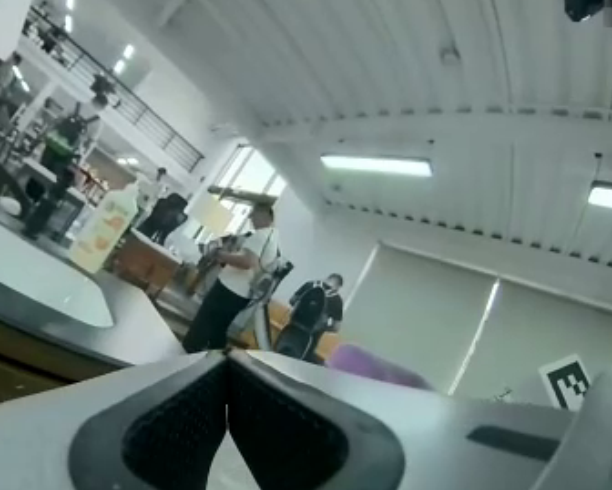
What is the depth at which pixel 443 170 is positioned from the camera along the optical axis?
2.841 meters

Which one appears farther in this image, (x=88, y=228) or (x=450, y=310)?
(x=450, y=310)

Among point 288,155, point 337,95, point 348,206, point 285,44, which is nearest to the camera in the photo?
point 285,44

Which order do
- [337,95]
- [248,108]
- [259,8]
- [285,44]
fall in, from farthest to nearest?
[248,108] > [337,95] > [285,44] > [259,8]

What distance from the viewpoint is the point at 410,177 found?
323.4 centimetres

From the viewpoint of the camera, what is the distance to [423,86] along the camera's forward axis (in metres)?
2.038

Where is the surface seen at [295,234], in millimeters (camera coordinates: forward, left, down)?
(5270, 180, -204)

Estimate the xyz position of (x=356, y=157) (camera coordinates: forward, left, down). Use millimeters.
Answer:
(2767, -525, -862)

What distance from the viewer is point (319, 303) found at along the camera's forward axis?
2798 millimetres

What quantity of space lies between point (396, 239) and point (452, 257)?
2.801 ft

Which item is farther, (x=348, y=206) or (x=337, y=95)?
(x=348, y=206)

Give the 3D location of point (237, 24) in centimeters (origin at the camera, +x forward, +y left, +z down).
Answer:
(209.1, 52.1, -209.1)

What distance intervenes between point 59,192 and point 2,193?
5.455 ft

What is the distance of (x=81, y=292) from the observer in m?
0.454

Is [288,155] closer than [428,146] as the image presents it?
No

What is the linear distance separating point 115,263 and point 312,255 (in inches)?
126.74

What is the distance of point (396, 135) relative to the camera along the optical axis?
2.692 meters

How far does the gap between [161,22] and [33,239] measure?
2915 mm

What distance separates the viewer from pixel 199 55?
103.86 inches

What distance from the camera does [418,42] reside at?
1.696 m

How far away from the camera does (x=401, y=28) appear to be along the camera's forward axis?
1.638m

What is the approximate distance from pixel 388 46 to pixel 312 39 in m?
0.652

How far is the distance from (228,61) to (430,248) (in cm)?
355.3
